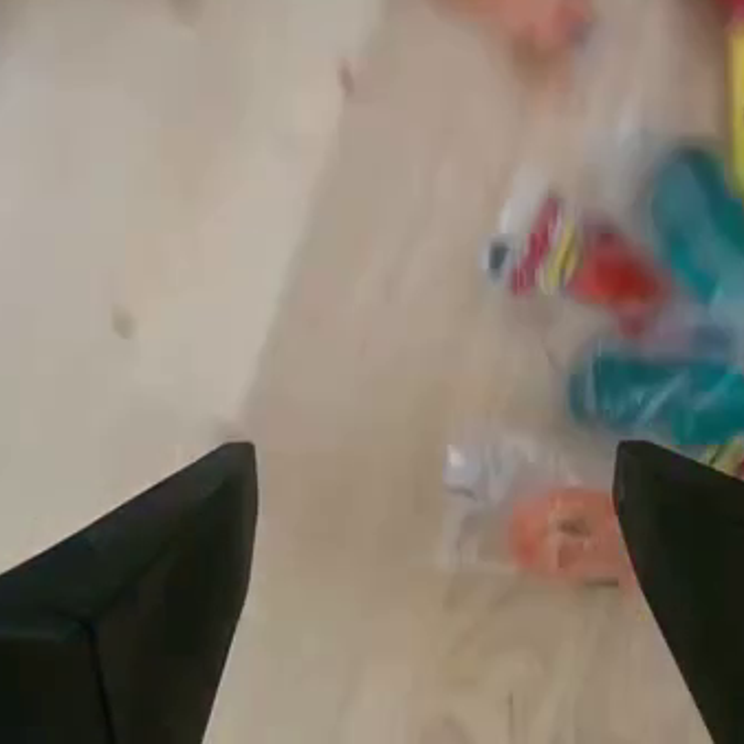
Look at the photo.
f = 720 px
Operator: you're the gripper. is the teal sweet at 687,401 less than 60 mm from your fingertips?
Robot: No
